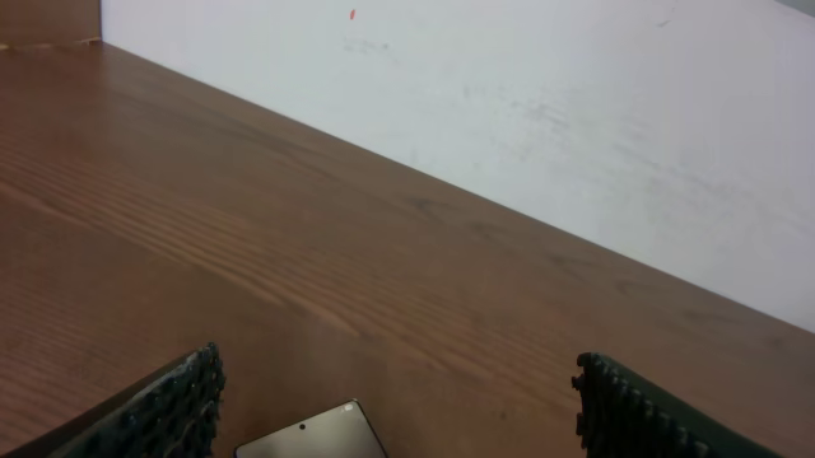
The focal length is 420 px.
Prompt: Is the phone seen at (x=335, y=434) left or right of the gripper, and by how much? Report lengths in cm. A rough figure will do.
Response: 4 centimetres left

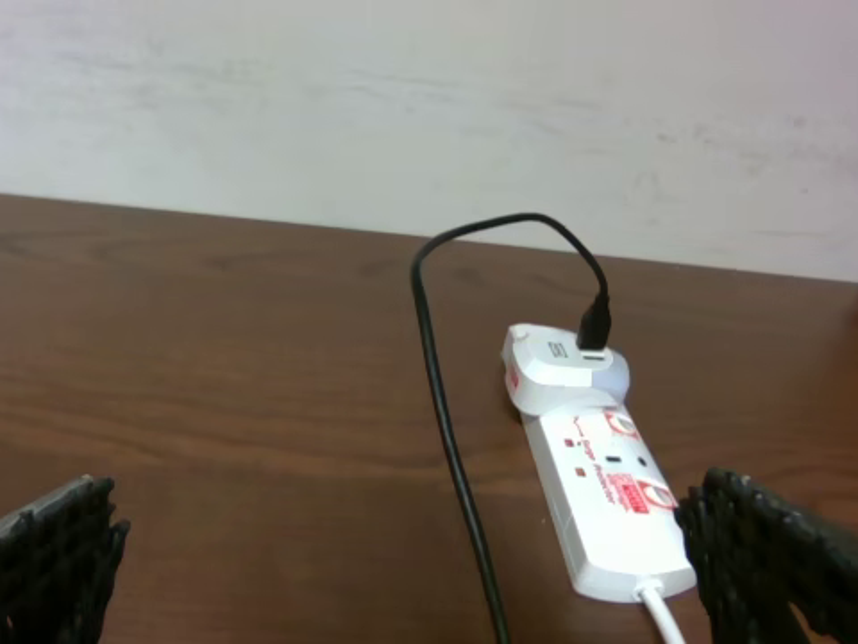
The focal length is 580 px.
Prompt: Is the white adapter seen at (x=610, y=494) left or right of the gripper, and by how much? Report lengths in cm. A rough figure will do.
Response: 12 centimetres right

